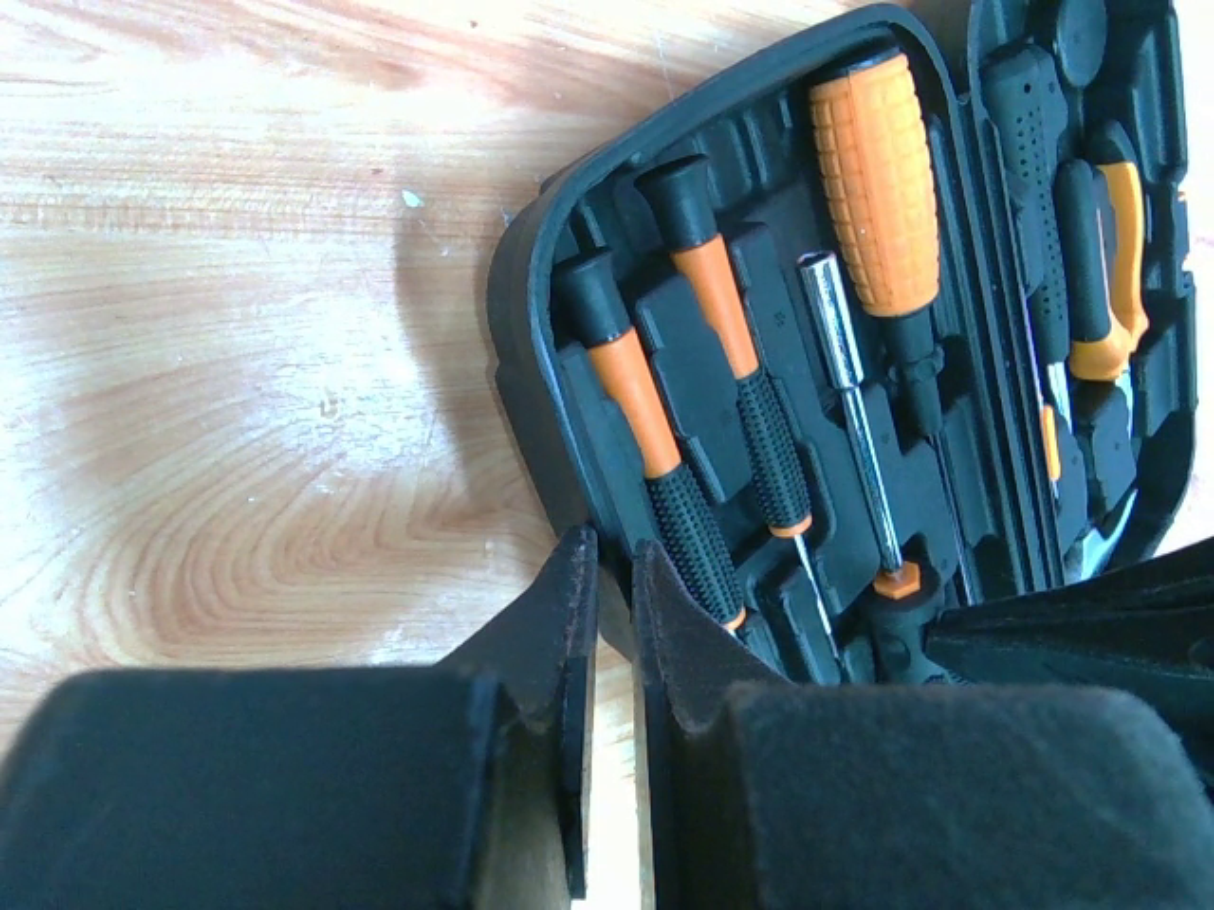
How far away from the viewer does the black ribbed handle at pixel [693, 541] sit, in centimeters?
15.8 centimeters
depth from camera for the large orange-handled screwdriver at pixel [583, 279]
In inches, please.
5.3 inches
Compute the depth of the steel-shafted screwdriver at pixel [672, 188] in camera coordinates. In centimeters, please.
14.4 centimeters
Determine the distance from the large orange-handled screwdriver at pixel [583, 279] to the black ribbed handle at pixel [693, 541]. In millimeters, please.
60 millimeters
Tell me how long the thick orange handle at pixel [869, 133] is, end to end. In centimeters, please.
6.0 centimeters
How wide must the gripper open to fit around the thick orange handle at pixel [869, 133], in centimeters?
2.7 centimeters
